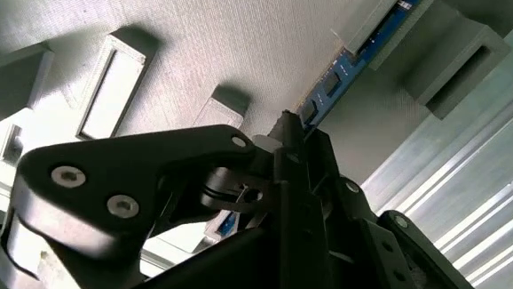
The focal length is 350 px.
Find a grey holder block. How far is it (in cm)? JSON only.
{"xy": [469, 51], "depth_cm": 12.7}
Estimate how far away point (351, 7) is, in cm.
14.1
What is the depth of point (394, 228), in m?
0.117
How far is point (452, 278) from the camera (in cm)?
10.4
